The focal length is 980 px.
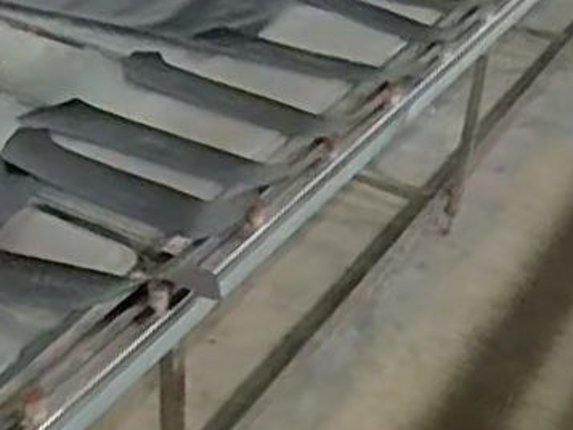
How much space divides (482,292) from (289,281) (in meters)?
0.48

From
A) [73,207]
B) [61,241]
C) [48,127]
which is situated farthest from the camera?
[48,127]

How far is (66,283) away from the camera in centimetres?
125.9

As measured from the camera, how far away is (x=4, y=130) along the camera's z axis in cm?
154.8

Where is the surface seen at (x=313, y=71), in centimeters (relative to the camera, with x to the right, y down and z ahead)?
(5.1, -26.6, 186.3)

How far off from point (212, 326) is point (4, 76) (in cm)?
79.4

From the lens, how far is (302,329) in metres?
2.48

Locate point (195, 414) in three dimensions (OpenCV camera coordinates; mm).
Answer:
(-201, 439, 2134)

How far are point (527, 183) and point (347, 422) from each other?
97.9 centimetres

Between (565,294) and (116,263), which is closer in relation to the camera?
(116,263)

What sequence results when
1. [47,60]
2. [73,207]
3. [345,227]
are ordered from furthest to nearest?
[345,227]
[47,60]
[73,207]

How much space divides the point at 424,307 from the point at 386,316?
0.11 m

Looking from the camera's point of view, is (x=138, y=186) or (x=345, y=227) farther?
(x=345, y=227)

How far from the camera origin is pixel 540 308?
2378 millimetres

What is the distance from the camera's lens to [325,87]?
1.81 m

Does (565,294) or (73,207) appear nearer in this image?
(73,207)

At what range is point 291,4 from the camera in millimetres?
2079

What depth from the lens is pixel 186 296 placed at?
47.10 inches

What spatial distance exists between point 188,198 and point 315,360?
0.82 meters

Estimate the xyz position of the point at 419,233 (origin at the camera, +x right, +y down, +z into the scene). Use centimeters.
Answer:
(34.4, 4.9, 255.0)

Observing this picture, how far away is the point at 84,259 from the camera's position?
50.33 inches

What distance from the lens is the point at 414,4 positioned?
2118 mm

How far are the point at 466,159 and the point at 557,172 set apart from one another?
0.29 meters
